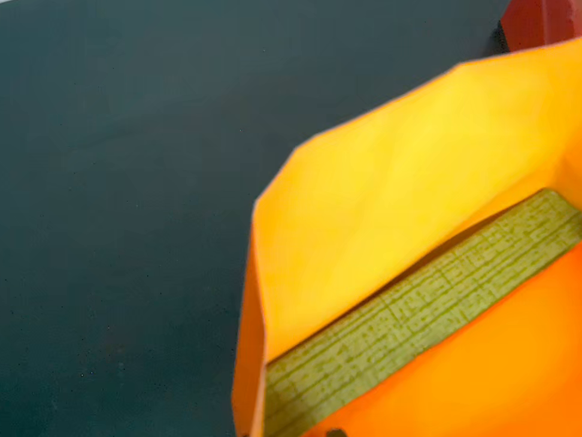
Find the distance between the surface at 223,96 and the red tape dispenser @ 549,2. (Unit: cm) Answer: Around 24.5 cm
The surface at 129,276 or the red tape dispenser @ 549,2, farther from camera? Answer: The red tape dispenser @ 549,2
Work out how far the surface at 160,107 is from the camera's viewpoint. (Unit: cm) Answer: Around 30.0 cm
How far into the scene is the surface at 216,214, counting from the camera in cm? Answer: Around 26.8 cm
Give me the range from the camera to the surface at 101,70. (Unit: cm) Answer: Around 31.2 cm
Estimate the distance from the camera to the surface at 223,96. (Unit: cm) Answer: Around 30.7 cm
